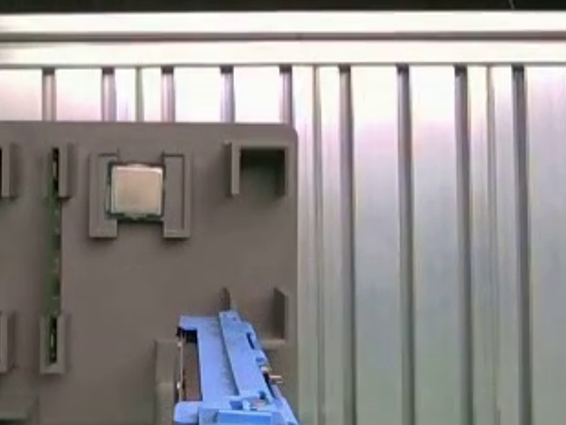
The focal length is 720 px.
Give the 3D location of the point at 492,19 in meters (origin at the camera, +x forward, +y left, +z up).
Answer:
(0.502, -0.140, 0.131)

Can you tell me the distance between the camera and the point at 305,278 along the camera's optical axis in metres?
0.49

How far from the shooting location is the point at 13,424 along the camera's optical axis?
437 millimetres

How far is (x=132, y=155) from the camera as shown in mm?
457

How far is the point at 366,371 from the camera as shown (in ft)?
1.63

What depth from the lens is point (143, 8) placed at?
49.04 inches

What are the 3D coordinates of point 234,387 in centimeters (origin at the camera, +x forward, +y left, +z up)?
(16.0, 1.1, -3.8)

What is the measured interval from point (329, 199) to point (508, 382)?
0.566 feet

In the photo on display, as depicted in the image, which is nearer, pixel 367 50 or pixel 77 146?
pixel 77 146

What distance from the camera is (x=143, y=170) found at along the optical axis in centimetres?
45.0

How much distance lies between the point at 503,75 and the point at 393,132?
8.5cm

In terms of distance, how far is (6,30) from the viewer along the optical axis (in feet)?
1.49

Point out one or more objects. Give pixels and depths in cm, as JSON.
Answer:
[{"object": "chip", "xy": [136, 194], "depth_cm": 45.0}]

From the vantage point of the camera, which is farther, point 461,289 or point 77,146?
point 461,289

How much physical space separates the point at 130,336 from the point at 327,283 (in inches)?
5.31

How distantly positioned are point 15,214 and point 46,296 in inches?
2.23

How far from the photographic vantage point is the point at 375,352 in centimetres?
49.9
